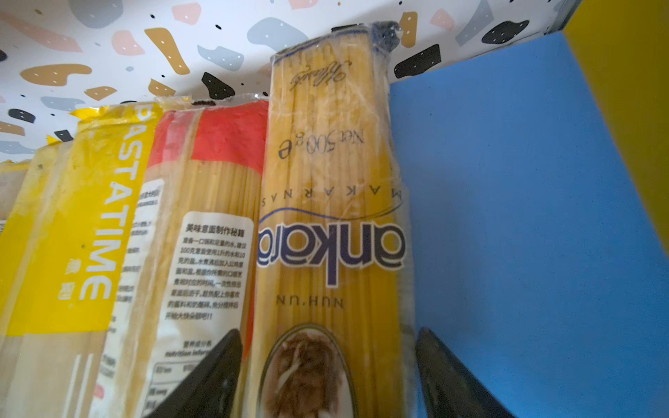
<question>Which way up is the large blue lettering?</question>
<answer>Upside down</answer>
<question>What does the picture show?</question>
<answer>Packs of spaghetti lie side by side next to a blue surface, with dark gripper fingers on either side of an Ankara pack.</answer>
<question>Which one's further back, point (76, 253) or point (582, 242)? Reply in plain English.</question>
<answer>Point (76, 253) lies farther out.</answer>
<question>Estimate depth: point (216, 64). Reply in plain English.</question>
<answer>26.1 cm from the camera.</answer>
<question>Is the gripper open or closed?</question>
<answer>Open</answer>
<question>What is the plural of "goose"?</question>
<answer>The plural of "goose" is "geese".</answer>
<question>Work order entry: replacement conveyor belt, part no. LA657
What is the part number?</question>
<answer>LA657</answer>
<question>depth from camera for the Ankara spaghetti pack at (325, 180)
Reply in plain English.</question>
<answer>Around 10.4 cm.</answer>
